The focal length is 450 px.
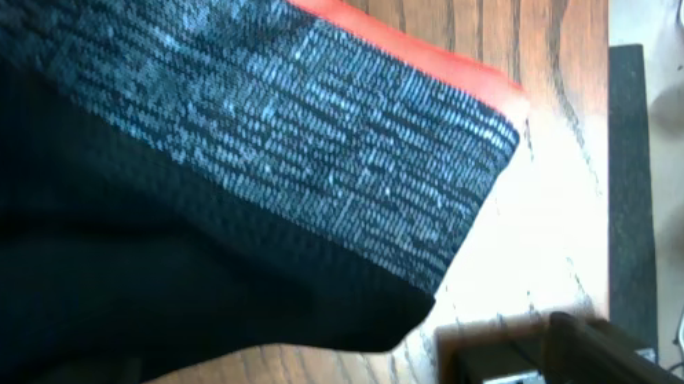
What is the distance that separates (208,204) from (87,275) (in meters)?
0.029

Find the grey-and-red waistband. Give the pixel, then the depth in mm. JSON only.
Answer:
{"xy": [314, 119], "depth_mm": 78}

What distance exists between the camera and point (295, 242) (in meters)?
0.076

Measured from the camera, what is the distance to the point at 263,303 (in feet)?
0.268

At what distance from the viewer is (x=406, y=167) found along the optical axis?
0.081 meters

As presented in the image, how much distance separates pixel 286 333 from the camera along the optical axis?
3.41 inches

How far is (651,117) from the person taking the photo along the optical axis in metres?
1.158

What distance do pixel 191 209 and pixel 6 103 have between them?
1.44 inches

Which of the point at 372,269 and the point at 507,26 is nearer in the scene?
the point at 372,269

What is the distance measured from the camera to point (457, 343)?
0.498ft

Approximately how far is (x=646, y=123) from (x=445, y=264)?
1330 millimetres

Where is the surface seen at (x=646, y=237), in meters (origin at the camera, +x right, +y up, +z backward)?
(0.817, -0.122, -1.198)

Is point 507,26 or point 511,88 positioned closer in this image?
point 511,88

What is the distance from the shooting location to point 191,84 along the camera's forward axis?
7.5 cm

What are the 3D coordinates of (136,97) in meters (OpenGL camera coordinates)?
(-0.034, 0.016, -0.073)

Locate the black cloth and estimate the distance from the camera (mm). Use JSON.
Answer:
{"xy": [66, 242], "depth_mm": 82}

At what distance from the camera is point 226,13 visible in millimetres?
78

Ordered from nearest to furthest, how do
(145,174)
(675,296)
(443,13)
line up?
1. (145,174)
2. (443,13)
3. (675,296)

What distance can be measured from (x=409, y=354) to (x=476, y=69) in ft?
0.328
